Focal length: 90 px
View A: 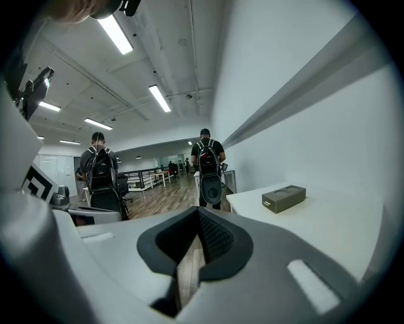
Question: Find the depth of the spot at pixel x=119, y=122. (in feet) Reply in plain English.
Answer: The depth is 12.2 feet.

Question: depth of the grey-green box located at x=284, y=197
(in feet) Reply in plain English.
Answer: Approximately 1.2 feet.

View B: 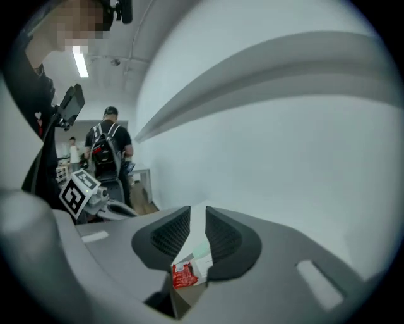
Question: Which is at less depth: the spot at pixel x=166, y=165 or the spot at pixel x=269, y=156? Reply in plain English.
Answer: The spot at pixel x=269, y=156 sits closer.

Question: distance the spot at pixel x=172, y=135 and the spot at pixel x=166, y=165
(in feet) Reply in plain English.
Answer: Close to 1.3 feet.

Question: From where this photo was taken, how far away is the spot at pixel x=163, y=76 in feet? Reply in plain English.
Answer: Estimated at 2.9 feet.

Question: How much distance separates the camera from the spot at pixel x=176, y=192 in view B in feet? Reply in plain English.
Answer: About 3.4 feet.

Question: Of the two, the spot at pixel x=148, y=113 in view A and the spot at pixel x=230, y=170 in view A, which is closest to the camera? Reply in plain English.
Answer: The spot at pixel x=230, y=170 in view A sits closer.

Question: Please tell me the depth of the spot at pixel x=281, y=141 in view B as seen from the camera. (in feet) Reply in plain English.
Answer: 1.1 feet from the camera.

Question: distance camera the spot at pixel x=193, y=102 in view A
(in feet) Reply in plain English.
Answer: 10.6 feet.

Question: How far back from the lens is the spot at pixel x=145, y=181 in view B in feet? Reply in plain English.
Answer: Looks like 7.0 feet.

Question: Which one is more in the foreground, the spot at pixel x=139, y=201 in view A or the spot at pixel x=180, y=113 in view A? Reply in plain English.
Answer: The spot at pixel x=139, y=201 in view A, by the look of it.

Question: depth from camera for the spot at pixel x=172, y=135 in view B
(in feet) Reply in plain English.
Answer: About 3.4 feet.

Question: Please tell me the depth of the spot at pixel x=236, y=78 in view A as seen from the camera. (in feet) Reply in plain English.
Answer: About 3.4 feet.

